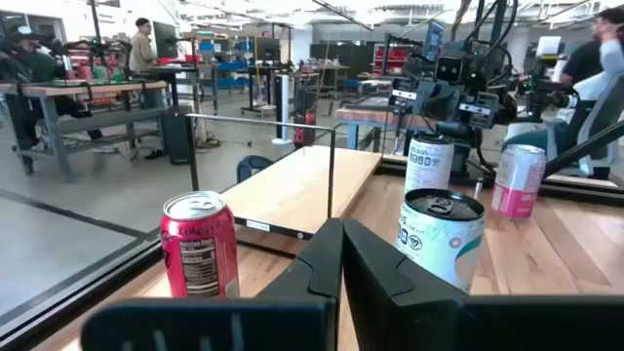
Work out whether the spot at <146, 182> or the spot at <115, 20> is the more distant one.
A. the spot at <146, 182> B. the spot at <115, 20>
B
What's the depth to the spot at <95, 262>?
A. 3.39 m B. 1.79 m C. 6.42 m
B
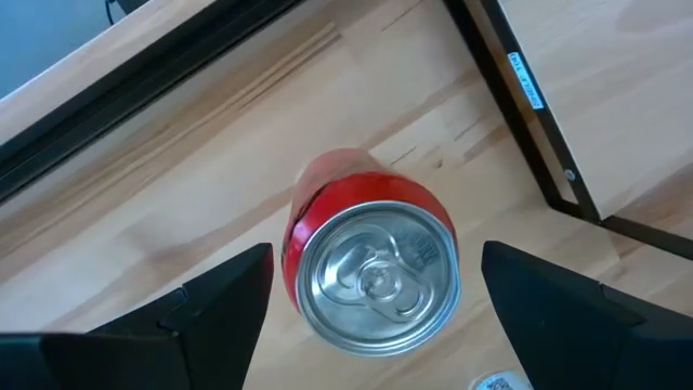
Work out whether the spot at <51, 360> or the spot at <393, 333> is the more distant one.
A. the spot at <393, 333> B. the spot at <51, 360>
A
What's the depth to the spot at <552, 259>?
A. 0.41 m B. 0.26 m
B
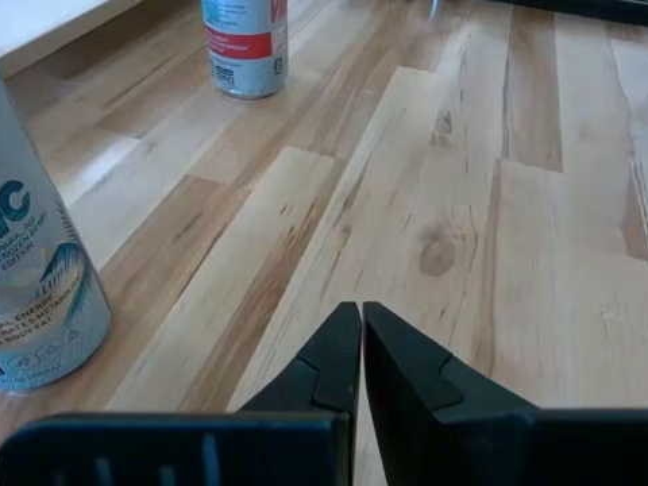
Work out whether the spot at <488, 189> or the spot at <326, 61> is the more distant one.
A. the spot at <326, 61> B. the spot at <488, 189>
A
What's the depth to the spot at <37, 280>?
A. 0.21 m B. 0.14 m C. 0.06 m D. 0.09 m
B
